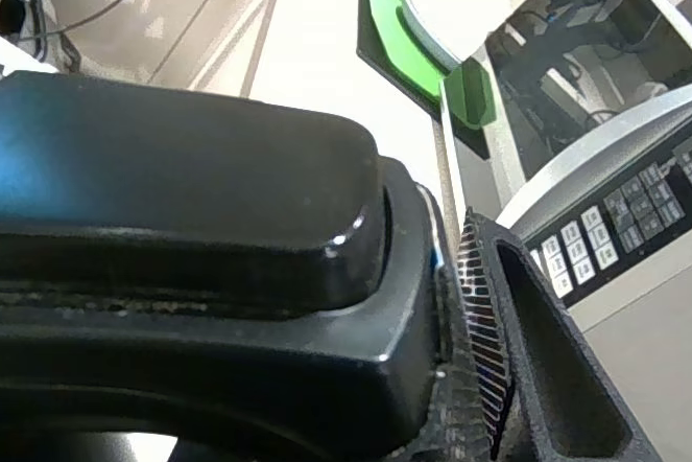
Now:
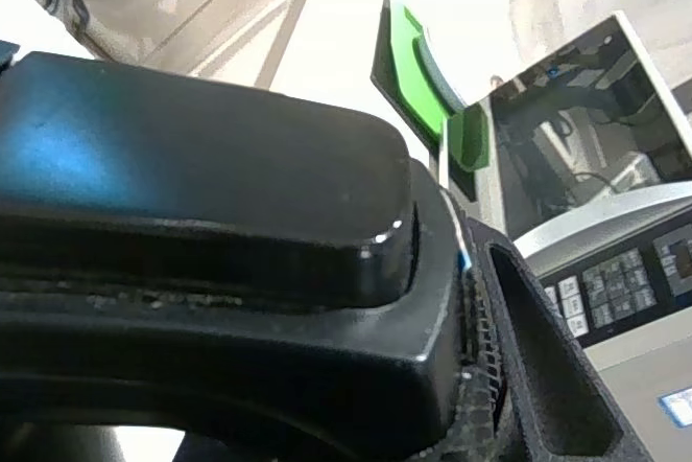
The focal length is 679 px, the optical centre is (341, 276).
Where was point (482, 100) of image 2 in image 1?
[479, 56]
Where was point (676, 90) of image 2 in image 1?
[681, 6]
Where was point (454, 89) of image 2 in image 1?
[446, 49]
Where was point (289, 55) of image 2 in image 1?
[266, 51]
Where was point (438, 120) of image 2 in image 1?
[434, 82]
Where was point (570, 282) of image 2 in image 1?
[592, 213]
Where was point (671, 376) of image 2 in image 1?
out of view
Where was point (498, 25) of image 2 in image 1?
out of view
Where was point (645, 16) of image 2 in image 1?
out of view
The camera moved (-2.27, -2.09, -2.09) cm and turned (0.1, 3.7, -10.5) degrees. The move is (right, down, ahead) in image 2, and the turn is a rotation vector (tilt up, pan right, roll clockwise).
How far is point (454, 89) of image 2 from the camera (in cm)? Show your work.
Match in image 1: (446, 49)
Lens distortion: small
Corrected for the turn = (446, 49) rotated by (-0.1, -3.7, 10.5) degrees = (441, 71)
Parallax in y = 71 - 89 = -18 px
Pixels from centre = 71 - 276 = -205 px
Depth = (focal length * move down - pixels from centre * move ahead) / parallax = (679 * (-2.09) - (-205) * (-2.09)) / (-18) = (-1419.11 - 428.45) / (-18) = -1847.56 / (-18) = 102.6 cm
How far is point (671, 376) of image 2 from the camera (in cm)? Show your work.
Match in image 1: out of view, so can't triangulate
Depth by eye ≈ 51.7 cm
